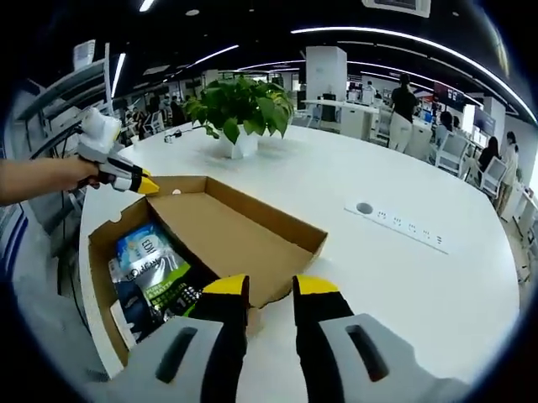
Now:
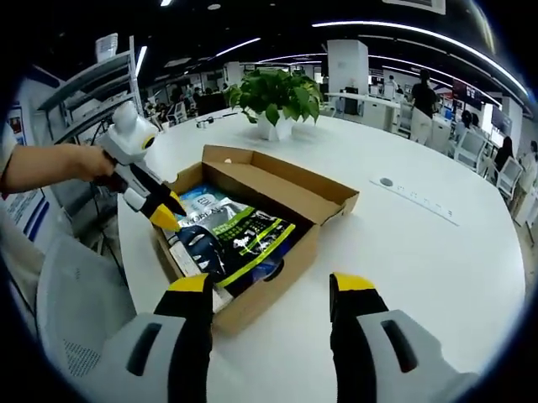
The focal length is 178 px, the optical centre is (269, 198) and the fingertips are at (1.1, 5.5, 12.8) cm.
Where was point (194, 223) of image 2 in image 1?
[132, 278]
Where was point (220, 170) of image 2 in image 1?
[160, 210]
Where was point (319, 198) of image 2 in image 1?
[280, 240]
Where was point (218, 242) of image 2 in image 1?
[150, 310]
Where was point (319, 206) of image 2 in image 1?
[281, 254]
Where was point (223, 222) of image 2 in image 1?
[158, 282]
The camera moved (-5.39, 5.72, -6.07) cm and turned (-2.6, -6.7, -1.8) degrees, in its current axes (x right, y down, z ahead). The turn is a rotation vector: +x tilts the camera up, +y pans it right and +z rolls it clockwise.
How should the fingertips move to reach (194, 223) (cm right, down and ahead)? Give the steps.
Same point in image 1: (132, 278)
Lens distortion: too large to triangulate
Depth by eye ~ 25.8 cm
Right of the camera ~ -11.8 cm
Down from the camera ~ 3.9 cm
Offset = (right, down, depth) - fingertips = (-11.8, 3.9, 25.8) - (1.1, 5.5, 12.8) = (-12.9, -1.6, 13.0) cm
If I closed now, would that point be between the fingertips? no
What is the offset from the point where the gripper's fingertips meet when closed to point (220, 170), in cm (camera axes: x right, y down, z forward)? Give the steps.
Same point in image 1: (160, 210)
Lens distortion: too large to triangulate
Depth by eye ~ 33.0 cm
Right of the camera ~ -9.5 cm
Down from the camera ~ -5.5 cm
Offset = (right, down, depth) - fingertips = (-9.5, -5.5, 33.0) - (1.1, 5.5, 12.8) = (-10.6, -11.0, 20.2) cm
If I closed now, would that point be between the fingertips? no
